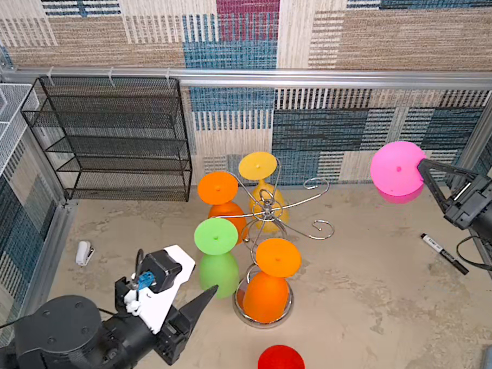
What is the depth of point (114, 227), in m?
1.15
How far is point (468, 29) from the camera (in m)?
0.92
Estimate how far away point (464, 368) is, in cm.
89.0
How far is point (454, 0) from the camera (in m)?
0.87
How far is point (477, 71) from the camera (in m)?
0.99
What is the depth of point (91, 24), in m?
0.88
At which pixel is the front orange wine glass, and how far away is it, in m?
(266, 298), 0.730 m
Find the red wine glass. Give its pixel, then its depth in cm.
(281, 368), 76.0 cm
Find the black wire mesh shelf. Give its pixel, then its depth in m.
(107, 138), 1.126 m
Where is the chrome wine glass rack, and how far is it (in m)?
(279, 322), 0.960 m
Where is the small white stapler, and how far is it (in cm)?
(84, 248), 105.6 cm
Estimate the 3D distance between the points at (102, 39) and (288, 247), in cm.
63.5
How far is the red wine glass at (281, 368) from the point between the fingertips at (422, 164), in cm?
43.5
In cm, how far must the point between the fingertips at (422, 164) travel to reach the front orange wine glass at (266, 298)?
33.9
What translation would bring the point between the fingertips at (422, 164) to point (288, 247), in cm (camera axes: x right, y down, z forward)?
-17.0, 12.1, 12.4
